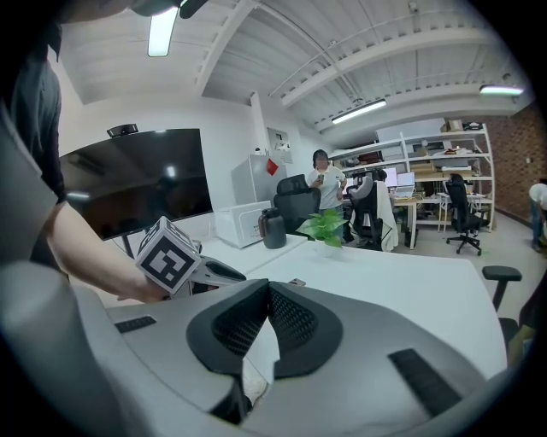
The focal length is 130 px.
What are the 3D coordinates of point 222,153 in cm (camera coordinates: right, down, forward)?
(-65.6, -87.3, 162.3)

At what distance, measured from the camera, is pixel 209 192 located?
5.056 ft

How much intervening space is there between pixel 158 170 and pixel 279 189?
107.7cm

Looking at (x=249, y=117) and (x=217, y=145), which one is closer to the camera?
(x=217, y=145)

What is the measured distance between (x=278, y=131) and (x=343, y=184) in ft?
4.530

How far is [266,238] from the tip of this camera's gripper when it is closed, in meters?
0.589

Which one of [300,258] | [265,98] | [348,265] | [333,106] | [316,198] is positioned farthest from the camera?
[333,106]

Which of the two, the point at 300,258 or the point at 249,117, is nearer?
the point at 300,258

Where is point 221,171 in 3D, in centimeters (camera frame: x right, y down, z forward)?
(-65.0, -60.8, 162.7)

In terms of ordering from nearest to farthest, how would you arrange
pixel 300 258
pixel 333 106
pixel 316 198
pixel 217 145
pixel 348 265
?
pixel 348 265, pixel 300 258, pixel 316 198, pixel 217 145, pixel 333 106

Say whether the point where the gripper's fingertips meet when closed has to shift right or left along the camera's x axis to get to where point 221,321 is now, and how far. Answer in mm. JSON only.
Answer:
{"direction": "left", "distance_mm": 18}

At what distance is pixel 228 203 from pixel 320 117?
3221 mm

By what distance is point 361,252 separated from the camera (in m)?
0.495

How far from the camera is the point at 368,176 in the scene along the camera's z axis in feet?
3.982

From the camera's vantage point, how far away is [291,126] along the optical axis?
217.2cm

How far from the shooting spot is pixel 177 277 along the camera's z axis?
0.134 metres

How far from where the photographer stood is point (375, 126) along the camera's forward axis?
7.706ft

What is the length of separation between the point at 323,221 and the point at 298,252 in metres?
0.224

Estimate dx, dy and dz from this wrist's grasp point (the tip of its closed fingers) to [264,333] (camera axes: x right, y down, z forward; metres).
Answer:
(-0.005, 0.220, 0.130)

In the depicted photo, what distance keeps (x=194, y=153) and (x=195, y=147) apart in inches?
2.05

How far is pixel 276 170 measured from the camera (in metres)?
1.456

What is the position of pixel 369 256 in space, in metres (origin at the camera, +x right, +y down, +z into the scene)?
(0.417, 0.170, 0.446)

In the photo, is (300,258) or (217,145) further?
(217,145)

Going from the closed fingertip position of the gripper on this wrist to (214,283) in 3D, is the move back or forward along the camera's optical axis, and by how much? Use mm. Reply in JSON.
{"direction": "forward", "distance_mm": 71}

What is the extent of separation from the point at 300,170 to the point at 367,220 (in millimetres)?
1478

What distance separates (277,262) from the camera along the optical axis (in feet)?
1.867

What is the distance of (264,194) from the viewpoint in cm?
138.0
